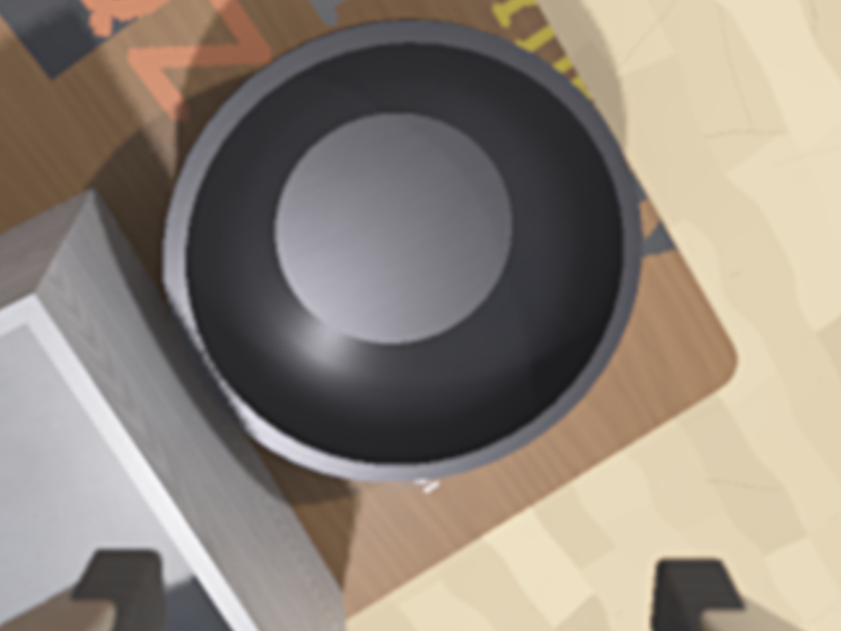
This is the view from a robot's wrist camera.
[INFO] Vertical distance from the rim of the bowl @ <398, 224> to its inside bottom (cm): 2.9
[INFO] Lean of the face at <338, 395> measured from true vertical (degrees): 44
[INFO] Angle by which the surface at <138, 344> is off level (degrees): 90
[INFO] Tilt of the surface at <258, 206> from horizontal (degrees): 32
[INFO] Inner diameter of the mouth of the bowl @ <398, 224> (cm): 9.7
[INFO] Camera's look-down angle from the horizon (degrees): 69
